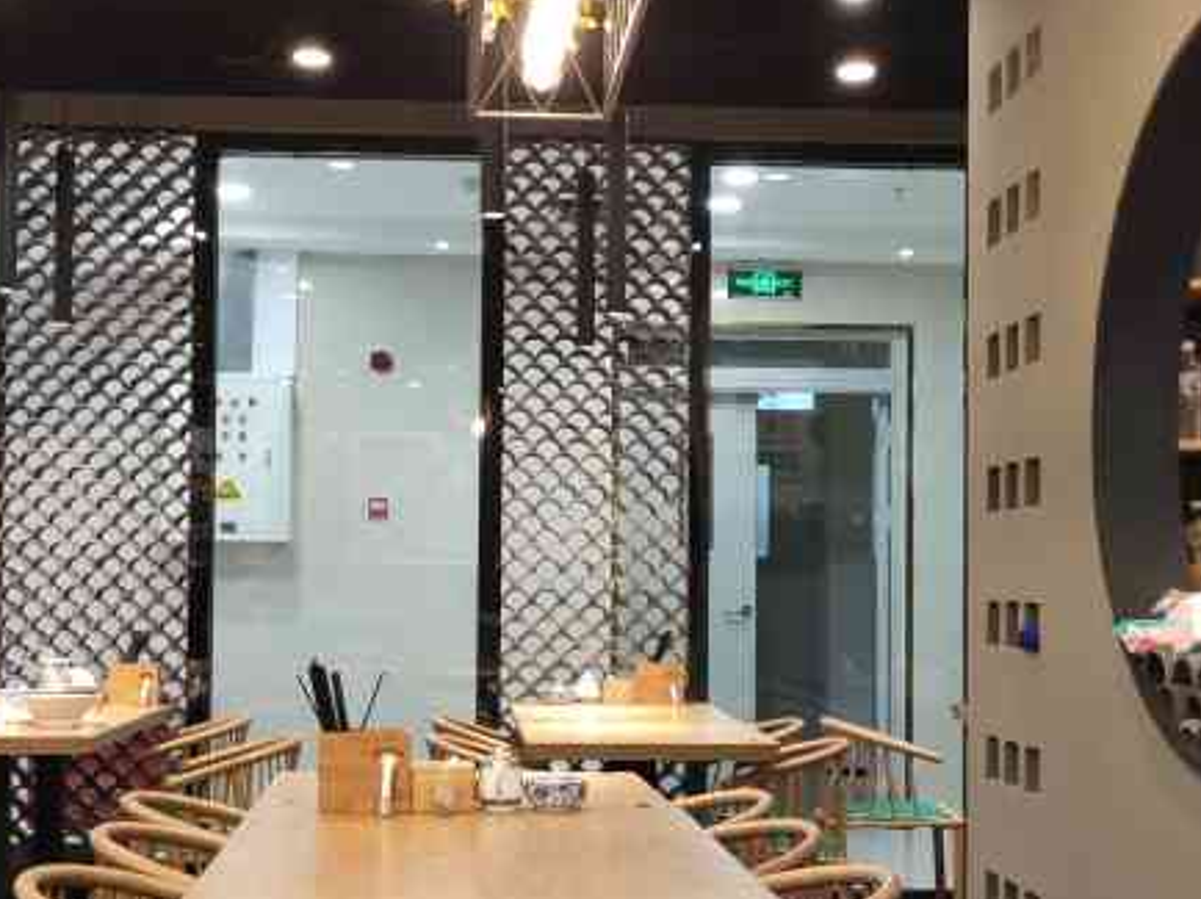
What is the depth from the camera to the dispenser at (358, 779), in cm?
364.8
